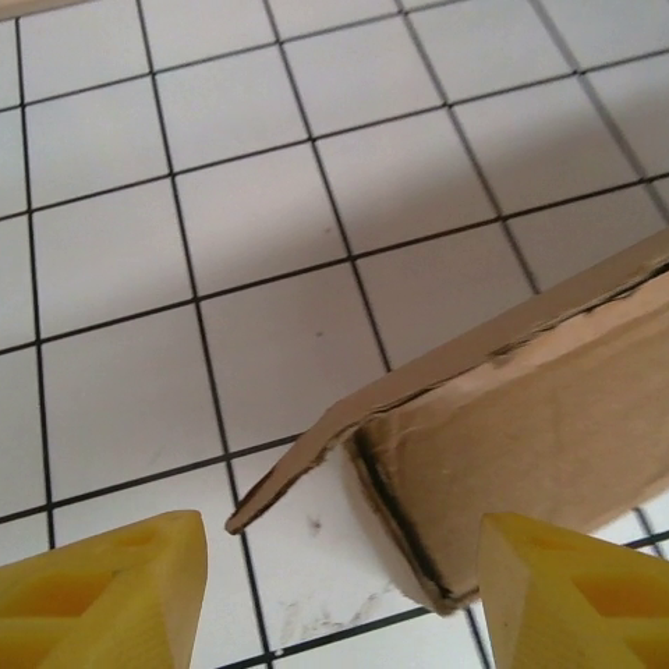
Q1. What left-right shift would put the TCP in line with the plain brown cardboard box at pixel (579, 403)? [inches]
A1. 2.5 in right

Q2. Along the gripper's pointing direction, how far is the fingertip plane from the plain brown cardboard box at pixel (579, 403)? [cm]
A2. 5.3 cm

